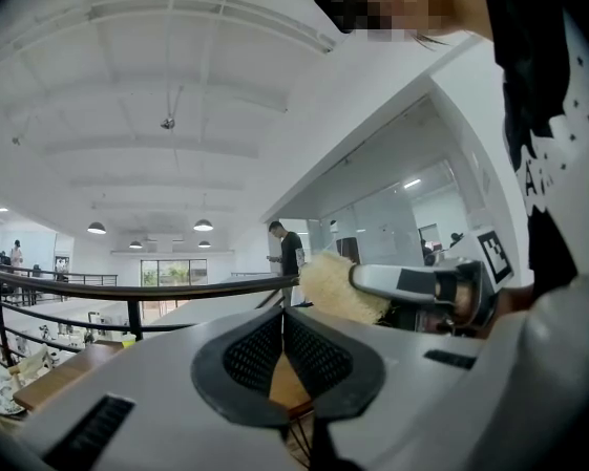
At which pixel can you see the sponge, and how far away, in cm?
(334, 285), 14.2 cm

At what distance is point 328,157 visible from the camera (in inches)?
66.13

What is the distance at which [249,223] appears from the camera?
14.123 feet

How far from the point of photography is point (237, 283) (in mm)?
910

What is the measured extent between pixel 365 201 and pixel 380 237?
852 millimetres

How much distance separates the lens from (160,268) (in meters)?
5.168

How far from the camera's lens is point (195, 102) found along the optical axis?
1.815m

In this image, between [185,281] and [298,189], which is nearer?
[298,189]

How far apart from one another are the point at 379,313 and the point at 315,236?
433.4cm

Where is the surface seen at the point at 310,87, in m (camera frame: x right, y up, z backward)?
(0.266, 2.048, -1.701)

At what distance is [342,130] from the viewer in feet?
4.541

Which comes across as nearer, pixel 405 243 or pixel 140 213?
pixel 405 243

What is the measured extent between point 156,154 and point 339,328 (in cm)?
427.7

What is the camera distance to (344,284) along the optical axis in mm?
140

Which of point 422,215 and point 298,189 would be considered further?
point 422,215

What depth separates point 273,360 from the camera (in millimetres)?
92

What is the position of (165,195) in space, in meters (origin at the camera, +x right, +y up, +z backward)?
(-3.734, 1.147, -3.662)

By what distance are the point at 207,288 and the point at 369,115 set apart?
1.793 metres
